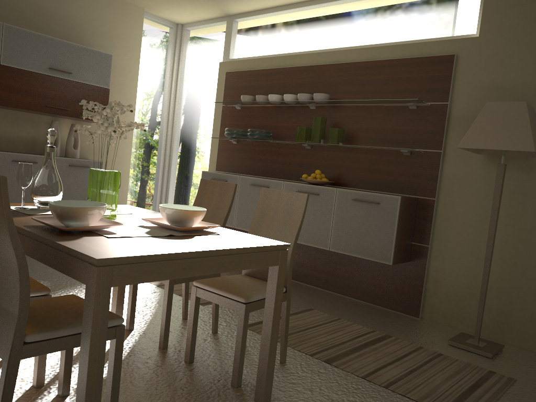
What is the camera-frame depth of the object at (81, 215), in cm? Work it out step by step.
Opposite edges: (49, 209), (106, 209)
Physical span parallel to the image plane ≈ 24.2 cm
Span in the image = 106 - 49 = 57 px
Focal length ≈ 460 px
Depth = focal length · physical span / span in the image = 460 · 24.2 / 57 = 195.3 cm
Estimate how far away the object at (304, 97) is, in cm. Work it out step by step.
Opposite edges: (297, 97), (312, 97)
Physical span parallel to the image plane ≈ 15.5 cm
Span in the image = 312 - 297 = 15 px
Depth = focal length · physical span / span in the image = 460 · 15.5 / 15 = 475.3 cm
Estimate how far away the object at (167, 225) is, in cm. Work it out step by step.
Opposite edges: (142, 219), (219, 225)
Physical span parallel to the image plane ≈ 38.2 cm
Span in the image = √((219 - 142)² + (225 - 219)²) = 77 px
Depth = focal length · physical span / span in the image = 460 · 38.2 / 77 = 228.2 cm
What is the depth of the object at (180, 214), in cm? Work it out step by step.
Opposite edges: (159, 209), (206, 212)
Physical span parallel to the image plane ≈ 23.3 cm
Span in the image = √((206 - 159)² + (212 - 209)²) = 47 px
Depth = focal length · physical span / span in the image = 460 · 23.3 / 47 = 228.0 cm
